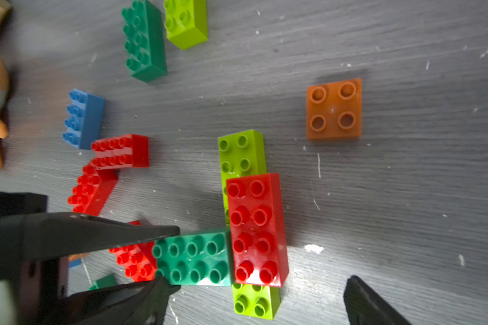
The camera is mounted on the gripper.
Q: If you crop this photo from the top edge downward, is the orange brick @ (x=333, y=99) the last of the two to be cut away, compared with the green brick @ (x=194, y=258)?
A: no
Q: If a gradient fades the image to black at its bottom edge, which of the green brick @ (x=194, y=258) or the orange brick @ (x=333, y=99) would be dimmed more?
A: the green brick
Q: When swapping the green brick @ (x=194, y=258) and the orange brick @ (x=333, y=99), which object travels toward the right of the frame: the orange brick @ (x=333, y=99) or the green brick @ (x=194, y=258)?
A: the green brick
Q: If this photo were rotated 90 degrees counterclockwise, would the orange brick @ (x=333, y=99) end up nearer the top or bottom?
A: top
